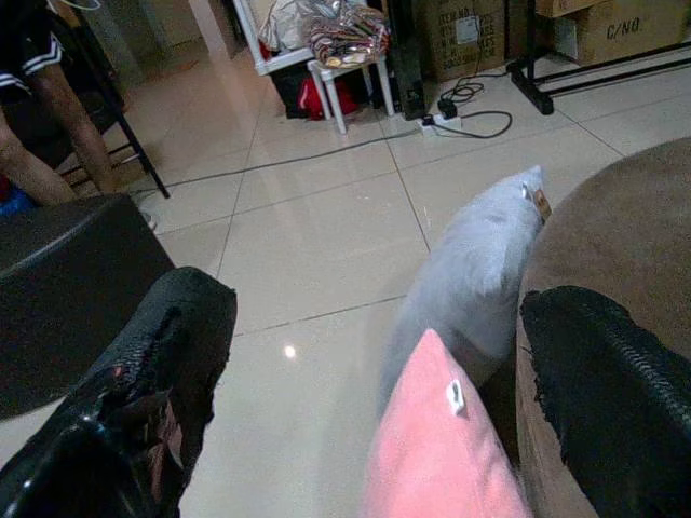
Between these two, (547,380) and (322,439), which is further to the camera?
(322,439)

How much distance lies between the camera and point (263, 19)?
191.2 centimetres

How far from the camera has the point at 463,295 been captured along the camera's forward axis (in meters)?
0.457

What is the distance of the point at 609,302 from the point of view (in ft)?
0.269

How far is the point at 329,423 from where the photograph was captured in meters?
0.785

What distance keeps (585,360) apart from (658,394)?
0.052 ft

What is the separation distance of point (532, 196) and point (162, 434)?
547 mm

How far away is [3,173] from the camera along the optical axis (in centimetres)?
125.3

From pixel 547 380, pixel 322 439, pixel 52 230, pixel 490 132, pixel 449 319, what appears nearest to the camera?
pixel 547 380

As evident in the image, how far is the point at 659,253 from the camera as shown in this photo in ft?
1.095

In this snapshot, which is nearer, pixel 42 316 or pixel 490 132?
pixel 42 316

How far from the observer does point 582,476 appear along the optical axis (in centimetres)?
8.0

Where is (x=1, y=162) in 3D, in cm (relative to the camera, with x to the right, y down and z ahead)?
(-96.0, -25.8, 121.7)

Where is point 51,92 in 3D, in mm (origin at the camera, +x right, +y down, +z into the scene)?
(-891, -491, 1316)

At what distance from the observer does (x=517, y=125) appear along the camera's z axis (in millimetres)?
1415

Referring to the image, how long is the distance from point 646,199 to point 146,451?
0.460 metres

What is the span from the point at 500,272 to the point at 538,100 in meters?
1.244

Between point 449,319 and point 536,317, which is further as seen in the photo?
point 449,319

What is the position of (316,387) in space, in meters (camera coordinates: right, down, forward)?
(-0.058, 0.257, 0.849)

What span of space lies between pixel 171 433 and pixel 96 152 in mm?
1671

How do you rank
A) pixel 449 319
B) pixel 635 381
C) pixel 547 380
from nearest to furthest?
pixel 635 381 < pixel 547 380 < pixel 449 319

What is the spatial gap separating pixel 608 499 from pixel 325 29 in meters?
1.706

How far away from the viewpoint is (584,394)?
77 mm
